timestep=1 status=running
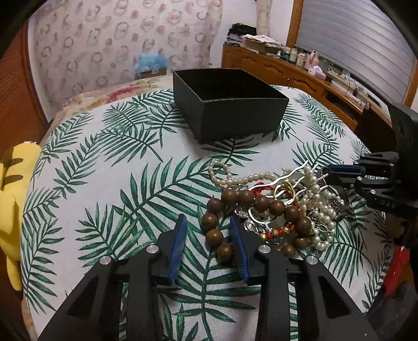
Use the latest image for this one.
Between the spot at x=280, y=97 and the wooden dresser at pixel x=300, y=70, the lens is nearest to the spot at x=280, y=97.
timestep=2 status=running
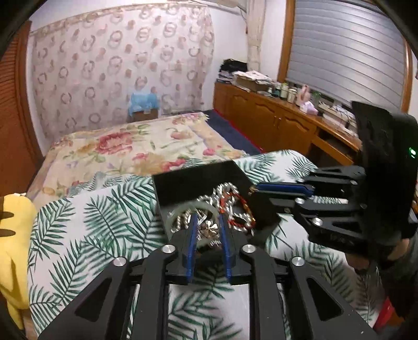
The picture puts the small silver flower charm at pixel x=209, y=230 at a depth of 18.9 cm.
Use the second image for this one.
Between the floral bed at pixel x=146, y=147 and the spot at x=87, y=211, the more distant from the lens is the floral bed at pixel x=146, y=147.
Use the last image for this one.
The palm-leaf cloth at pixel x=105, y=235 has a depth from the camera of 18.6 cm.
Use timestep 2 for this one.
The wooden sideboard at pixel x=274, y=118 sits 134.3 cm from the camera.
